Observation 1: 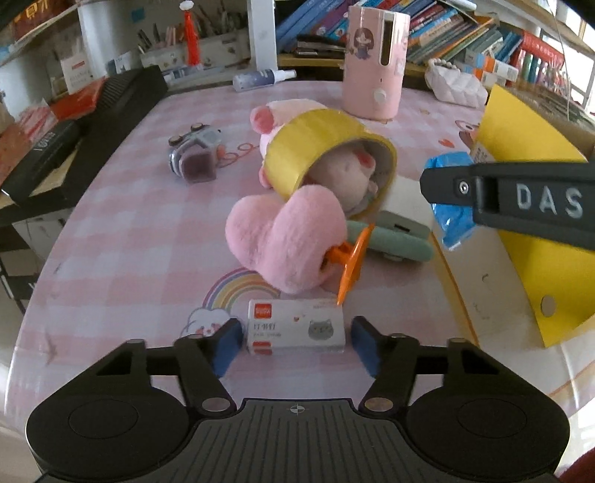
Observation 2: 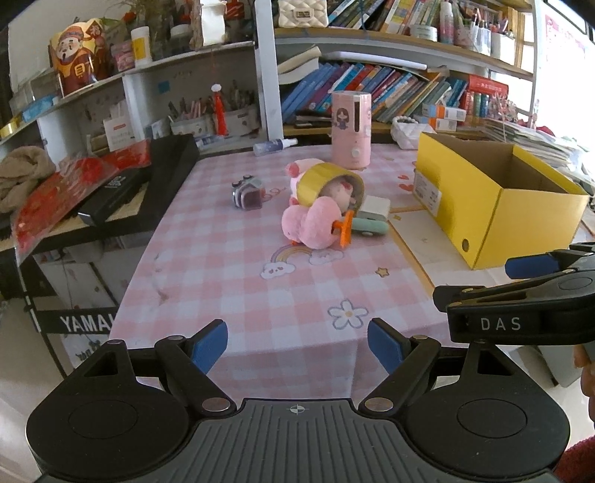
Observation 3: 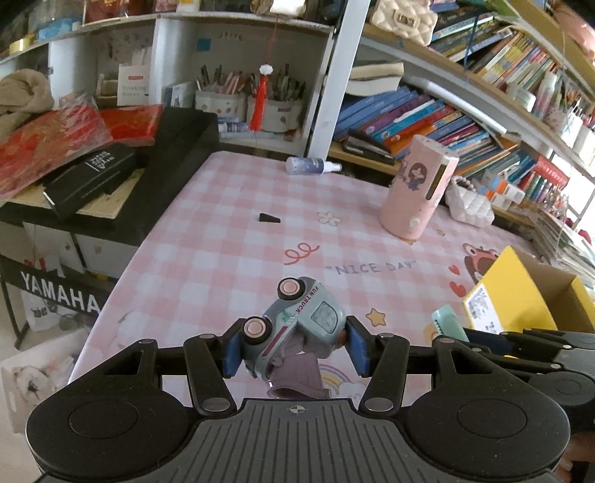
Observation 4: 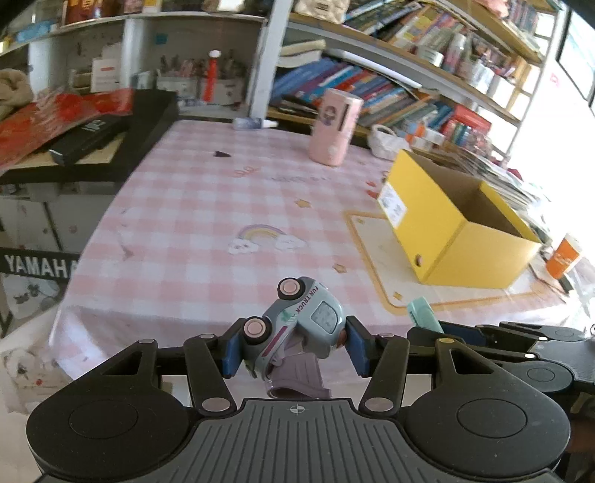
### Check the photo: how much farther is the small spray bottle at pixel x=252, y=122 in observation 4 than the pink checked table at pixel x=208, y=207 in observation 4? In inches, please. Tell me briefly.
Just about 9.9 in.

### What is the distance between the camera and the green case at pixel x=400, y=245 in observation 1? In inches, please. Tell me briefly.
7.1 in or so.

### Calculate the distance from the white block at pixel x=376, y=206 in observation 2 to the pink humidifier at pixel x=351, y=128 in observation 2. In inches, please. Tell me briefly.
About 8.5 in.

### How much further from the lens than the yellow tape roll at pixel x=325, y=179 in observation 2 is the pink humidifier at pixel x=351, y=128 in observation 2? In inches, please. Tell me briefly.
Around 6.1 in deeper.

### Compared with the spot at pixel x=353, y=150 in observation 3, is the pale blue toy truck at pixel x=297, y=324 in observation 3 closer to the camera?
Yes.

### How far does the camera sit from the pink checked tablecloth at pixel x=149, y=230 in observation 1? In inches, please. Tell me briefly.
8.6 in from the camera.

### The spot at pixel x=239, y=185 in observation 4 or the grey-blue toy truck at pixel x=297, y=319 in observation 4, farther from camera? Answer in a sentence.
The spot at pixel x=239, y=185 in observation 4 is more distant.

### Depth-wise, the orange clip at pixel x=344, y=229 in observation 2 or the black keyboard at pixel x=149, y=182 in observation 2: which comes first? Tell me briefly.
The orange clip, I think.

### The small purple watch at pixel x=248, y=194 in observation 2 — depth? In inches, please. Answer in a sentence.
The small purple watch at pixel x=248, y=194 in observation 2 sits about 16.6 in away.

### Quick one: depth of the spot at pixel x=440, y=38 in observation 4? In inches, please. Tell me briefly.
Close to 22.9 in.

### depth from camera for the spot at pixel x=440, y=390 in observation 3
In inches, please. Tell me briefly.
Roughly 2.4 in.

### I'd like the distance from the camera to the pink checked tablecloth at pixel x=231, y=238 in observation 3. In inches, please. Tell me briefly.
13.8 in, roughly.

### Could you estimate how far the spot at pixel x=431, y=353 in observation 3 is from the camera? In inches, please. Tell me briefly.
3.5 in or so.

